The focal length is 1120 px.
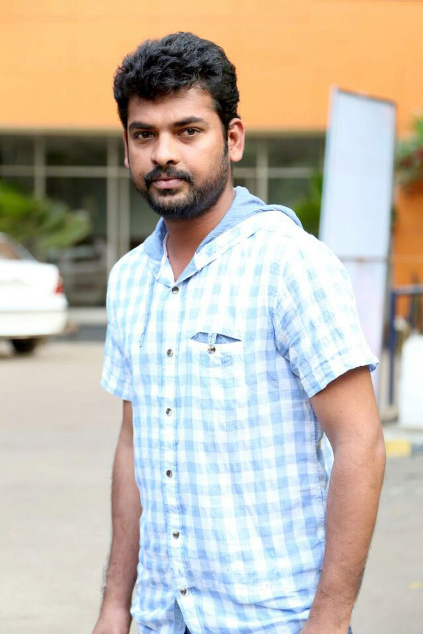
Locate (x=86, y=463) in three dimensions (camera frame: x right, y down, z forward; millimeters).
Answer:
(-916, 1071, 8172)

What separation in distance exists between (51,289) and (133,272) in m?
12.8

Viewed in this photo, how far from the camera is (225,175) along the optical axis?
2.16 m

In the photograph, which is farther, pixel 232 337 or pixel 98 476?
pixel 98 476

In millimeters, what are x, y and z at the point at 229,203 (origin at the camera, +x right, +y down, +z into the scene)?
(34, -224, 2193)

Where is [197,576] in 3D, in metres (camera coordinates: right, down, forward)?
(-0.03, 0.48, 2.05)

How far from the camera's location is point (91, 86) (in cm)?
2228

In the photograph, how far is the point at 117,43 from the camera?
2212cm

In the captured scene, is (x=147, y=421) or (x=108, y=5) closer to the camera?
(x=147, y=421)

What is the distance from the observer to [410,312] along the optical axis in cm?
1169

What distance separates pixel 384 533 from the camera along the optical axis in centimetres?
618

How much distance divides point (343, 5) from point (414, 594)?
17.5 m

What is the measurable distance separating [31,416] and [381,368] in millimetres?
4370

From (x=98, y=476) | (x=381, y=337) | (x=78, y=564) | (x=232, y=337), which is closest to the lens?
(x=232, y=337)

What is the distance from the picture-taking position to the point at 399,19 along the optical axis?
21.4 m

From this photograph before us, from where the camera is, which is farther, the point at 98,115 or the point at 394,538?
the point at 98,115

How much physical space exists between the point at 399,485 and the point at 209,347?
227 inches

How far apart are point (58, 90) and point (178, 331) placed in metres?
20.9

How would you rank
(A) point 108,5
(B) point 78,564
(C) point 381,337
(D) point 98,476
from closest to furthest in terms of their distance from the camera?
(B) point 78,564 < (D) point 98,476 < (C) point 381,337 < (A) point 108,5

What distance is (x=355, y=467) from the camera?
6.36ft

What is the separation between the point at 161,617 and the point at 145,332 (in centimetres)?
54

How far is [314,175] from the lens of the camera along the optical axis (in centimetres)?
2067

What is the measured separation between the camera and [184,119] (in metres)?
2.10
